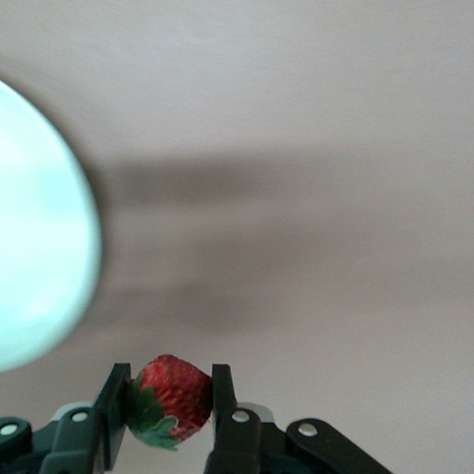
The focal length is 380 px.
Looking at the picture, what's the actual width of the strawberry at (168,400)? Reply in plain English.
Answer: For the strawberry at (168,400), the width is 30 millimetres.
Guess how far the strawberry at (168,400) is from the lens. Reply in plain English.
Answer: From where the picture was taken, the strawberry at (168,400) is about 134 millimetres away.
